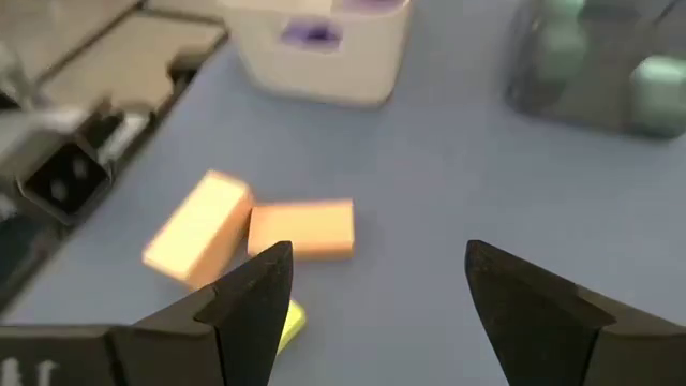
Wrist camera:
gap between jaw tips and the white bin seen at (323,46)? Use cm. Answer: 17.3 centimetres.
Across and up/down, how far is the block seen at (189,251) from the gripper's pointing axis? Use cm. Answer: Left: 9.0 centimetres / down: 3.4 centimetres.
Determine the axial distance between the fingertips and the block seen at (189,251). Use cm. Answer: 6.0 centimetres.
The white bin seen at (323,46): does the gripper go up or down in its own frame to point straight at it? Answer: Up.
